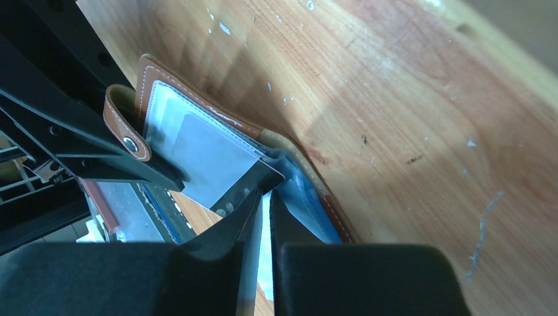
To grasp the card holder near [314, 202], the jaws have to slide right.
